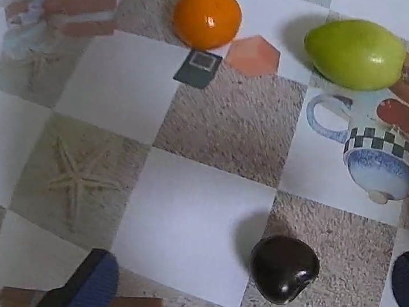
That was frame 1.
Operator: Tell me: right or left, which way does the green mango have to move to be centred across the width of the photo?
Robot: left
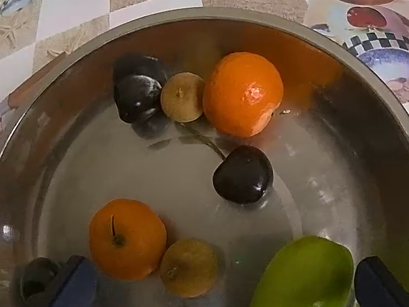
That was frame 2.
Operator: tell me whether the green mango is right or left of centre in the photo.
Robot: right
